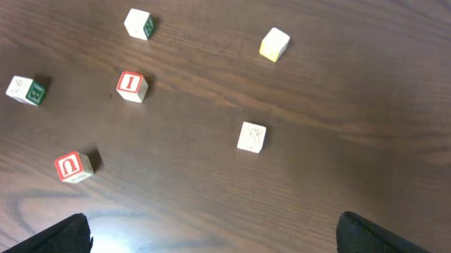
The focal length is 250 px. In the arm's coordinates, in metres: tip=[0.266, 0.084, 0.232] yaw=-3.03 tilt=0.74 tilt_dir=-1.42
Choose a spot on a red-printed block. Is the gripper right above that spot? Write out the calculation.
Red-printed block: at (73, 166)
Going straight down, the gripper lands at: (216, 223)
Gap right in the picture ≈ -0.181 m
Gap up in the picture ≈ 0.067 m
Picture right, in the arm's axes = (cos(yaw), sin(yaw)) = (cos(-3.03), sin(-3.03)) = (-0.994, -0.111)
Picture up, in the arm's axes = (-sin(yaw), cos(yaw)) = (0.111, -0.994)
Move = gap right · picture right + gap up · picture up = -0.181 · (-0.994, -0.111) + 0.067 · (0.111, -0.994) = (0.187, -0.047) m
Target = tip + move = (0.266, 0.084) + (0.187, -0.047) = (0.453, 0.037) m
Length of the move = √(0.187² + (-0.047)²) = 0.193 m
Lined up (within 0.02 m)? 0.193 ≥ 0.02, so no
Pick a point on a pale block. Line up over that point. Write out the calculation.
Pale block: at (252, 135)
Going straight down, the gripper lands at: (216, 223)
Gap right in the picture ≈ 0.046 m
Gap up in the picture ≈ 0.108 m
Picture right, in the arm's axes = (cos(yaw), sin(yaw)) = (cos(-3.03), sin(-3.03)) = (-0.994, -0.111)
Picture up, in the arm's axes = (-sin(yaw), cos(yaw)) = (0.111, -0.994)
Move = gap right · picture right + gap up · picture up = 0.046 · (-0.994, -0.111) + 0.108 · (0.111, -0.994) = (-0.034, -0.112) m
Target = tip + move = (0.266, 0.084) + (-0.034, -0.112) = (0.232, -0.028) m
Length of the move = √((-0.034)² + (-0.112)²) = 0.117 m
Lined up before moving (within 0.02 m)? 0.117 ≥ 0.02, so no
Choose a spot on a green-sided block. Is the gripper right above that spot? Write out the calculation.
Green-sided block: at (35, 96)
Going straight down, the gripper lands at: (216, 223)
Gap right in the picture ≈ -0.265 m
Gap up in the picture ≈ 0.174 m
Picture right, in the arm's axes = (cos(yaw), sin(yaw)) = (cos(-3.03), sin(-3.03)) = (-0.994, -0.111)
Picture up, in the arm's axes = (-sin(yaw), cos(yaw)) = (0.111, -0.994)
Move = gap right · picture right + gap up · picture up = -0.265 · (-0.994, -0.111) + 0.174 · (0.111, -0.994) = (0.283, -0.144) m
Target = tip + move = (0.266, 0.084) + (0.283, -0.144) = (0.549, -0.060) m
Length of the move = √(0.283² + (-0.144)²) = 0.318 m
Lined up (within 0.02 m)? 0.318 ≥ 0.02, so no
